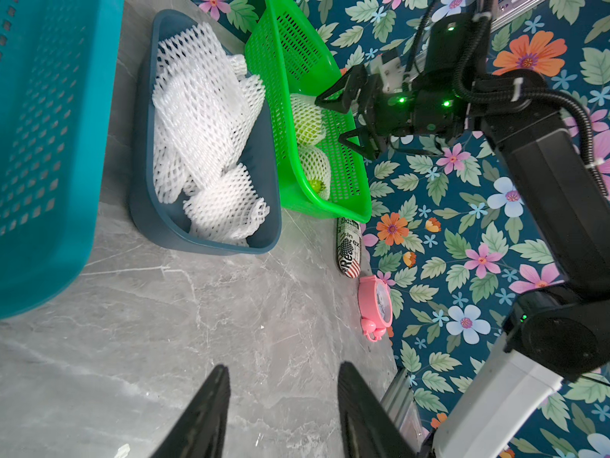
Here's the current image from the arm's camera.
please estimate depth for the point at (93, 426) Roughly 17.5 centimeters from the viewpoint.
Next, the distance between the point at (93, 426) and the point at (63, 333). ~6.7 centimeters
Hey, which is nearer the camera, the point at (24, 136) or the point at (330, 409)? the point at (24, 136)
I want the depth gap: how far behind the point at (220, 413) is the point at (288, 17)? About 38.6 centimeters further away.
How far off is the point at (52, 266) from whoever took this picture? Close to 10.8 centimeters.
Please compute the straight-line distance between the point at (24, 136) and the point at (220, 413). approx 22.5 centimeters
